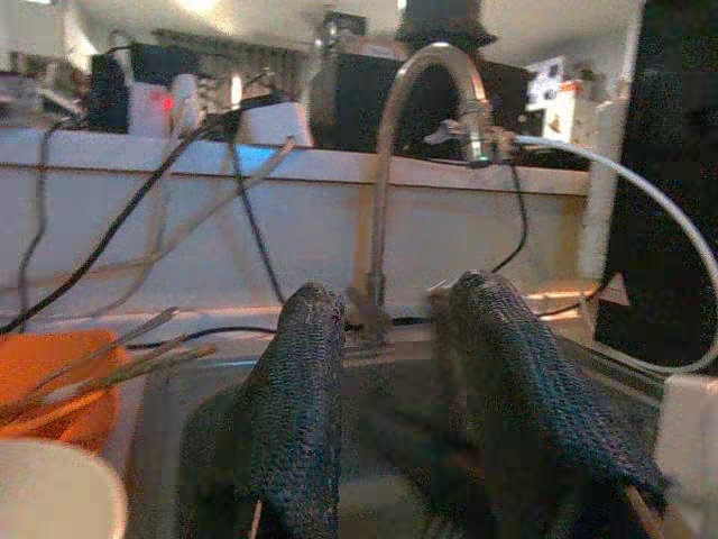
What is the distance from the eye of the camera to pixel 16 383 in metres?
0.359

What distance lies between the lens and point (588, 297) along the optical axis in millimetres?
659

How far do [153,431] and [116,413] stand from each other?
0.114 feet

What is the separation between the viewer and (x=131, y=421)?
0.379 metres

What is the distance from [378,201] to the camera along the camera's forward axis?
0.548 m

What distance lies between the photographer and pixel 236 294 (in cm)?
54.8

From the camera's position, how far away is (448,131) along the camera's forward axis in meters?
0.383

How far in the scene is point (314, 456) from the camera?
6.1 centimetres

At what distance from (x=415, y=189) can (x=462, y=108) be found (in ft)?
0.741

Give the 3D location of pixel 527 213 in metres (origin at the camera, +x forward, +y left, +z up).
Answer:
(0.698, -0.258, 0.094)

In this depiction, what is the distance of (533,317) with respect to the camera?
0.080m

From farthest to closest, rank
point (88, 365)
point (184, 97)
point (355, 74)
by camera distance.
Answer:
1. point (355, 74)
2. point (184, 97)
3. point (88, 365)

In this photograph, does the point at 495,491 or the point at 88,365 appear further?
the point at 88,365

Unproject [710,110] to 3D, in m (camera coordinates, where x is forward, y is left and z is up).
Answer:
(0.487, -0.382, 0.180)

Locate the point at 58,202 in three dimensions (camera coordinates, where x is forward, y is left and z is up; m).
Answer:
(0.448, 0.302, 0.073)

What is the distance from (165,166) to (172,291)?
14.7 centimetres

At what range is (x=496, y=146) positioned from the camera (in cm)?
38.3

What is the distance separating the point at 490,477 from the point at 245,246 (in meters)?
0.497

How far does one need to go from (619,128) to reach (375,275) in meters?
0.377

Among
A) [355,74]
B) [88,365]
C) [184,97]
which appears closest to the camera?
[88,365]

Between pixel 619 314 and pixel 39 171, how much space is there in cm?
69.6

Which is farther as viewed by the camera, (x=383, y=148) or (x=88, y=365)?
(x=383, y=148)
